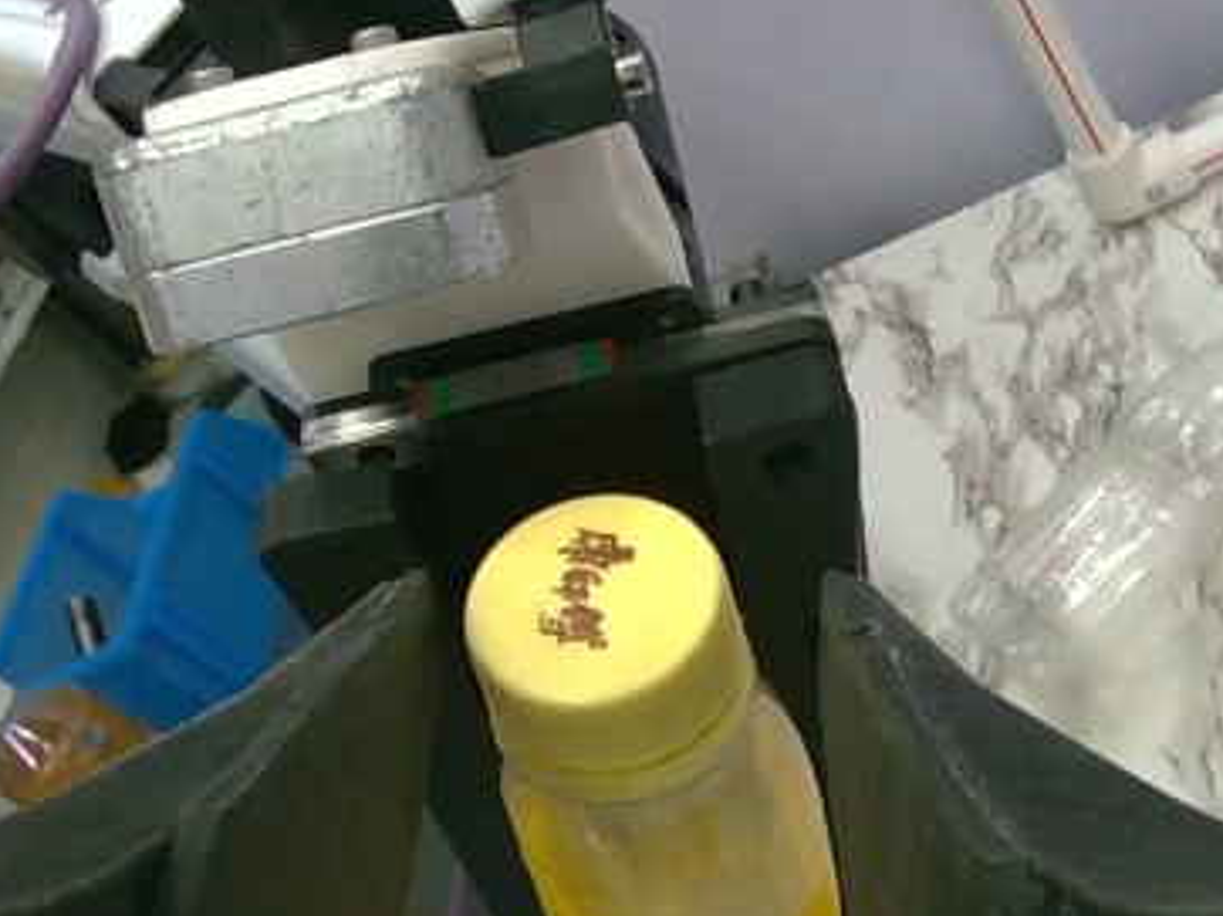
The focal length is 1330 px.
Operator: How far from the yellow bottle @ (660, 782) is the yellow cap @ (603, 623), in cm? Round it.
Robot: 2 cm.
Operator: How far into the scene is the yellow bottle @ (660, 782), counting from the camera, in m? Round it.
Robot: 0.15 m.
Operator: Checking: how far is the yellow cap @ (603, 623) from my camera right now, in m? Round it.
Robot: 0.14 m.
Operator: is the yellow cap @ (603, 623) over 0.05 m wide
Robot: No.
